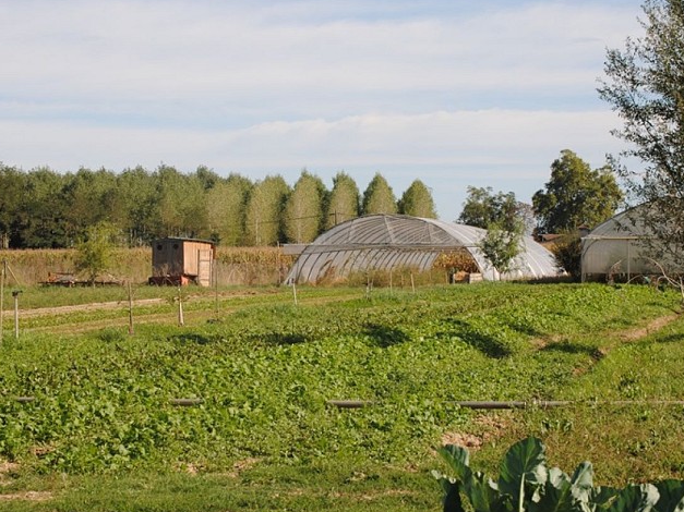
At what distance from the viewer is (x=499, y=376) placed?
51.2ft

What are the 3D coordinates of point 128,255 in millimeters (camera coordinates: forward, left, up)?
(57825, 12795, 32)

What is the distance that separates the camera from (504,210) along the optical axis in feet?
261

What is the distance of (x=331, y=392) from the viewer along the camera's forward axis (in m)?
13.5

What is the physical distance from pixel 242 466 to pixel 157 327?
14.0m

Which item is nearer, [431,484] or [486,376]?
[431,484]

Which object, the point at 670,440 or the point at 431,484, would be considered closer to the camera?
the point at 431,484

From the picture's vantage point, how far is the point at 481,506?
381cm

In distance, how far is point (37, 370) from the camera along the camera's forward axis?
16.3 m

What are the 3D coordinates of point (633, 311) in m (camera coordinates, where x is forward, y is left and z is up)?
(28.09, -8.45, -1.60)

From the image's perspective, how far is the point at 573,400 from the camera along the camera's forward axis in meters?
13.1

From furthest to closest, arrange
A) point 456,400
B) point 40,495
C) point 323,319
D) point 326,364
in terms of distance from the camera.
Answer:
point 323,319 → point 326,364 → point 456,400 → point 40,495

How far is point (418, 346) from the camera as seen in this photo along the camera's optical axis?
58.6 ft

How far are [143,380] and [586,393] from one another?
645cm

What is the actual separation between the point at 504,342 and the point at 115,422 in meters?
10.4

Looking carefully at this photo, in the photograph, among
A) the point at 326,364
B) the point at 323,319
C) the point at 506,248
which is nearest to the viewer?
the point at 326,364

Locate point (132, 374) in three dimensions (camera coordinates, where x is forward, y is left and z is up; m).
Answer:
(15.16, 3.29, -1.86)

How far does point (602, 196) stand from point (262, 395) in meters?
68.9

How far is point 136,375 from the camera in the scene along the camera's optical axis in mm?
14946

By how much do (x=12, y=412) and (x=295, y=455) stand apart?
387cm

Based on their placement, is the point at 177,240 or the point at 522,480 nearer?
the point at 522,480

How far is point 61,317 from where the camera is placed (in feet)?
91.9

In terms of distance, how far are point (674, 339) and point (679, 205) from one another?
292 centimetres
